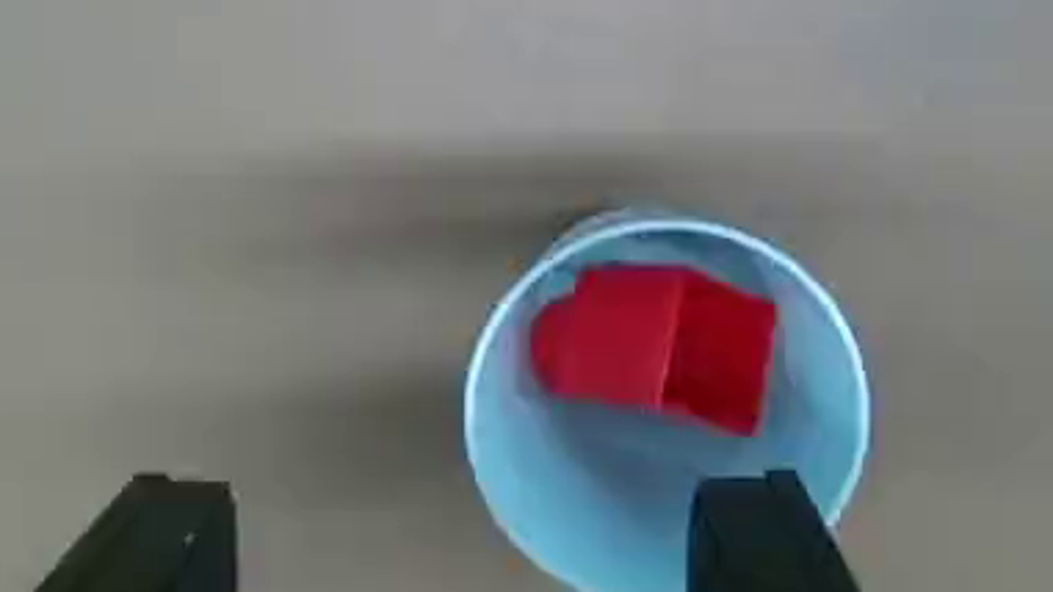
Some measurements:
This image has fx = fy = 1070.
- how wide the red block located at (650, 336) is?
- Somewhere near 1.2 in.
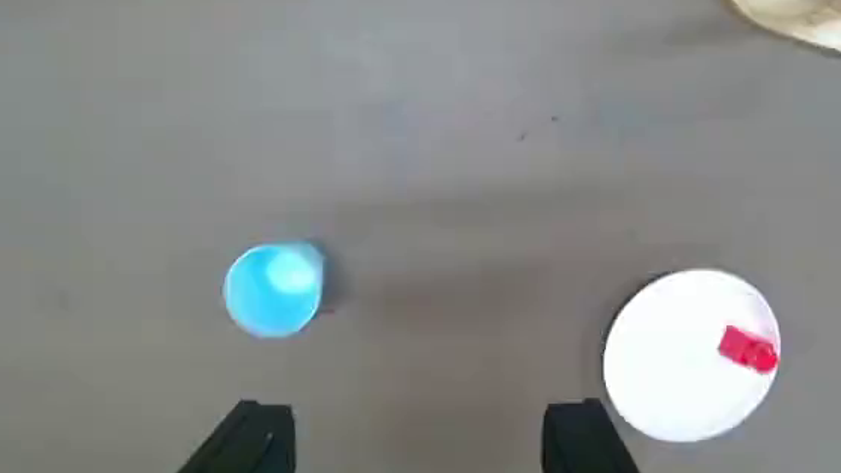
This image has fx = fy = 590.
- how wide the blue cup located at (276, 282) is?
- Somewhere near 3.2 in.
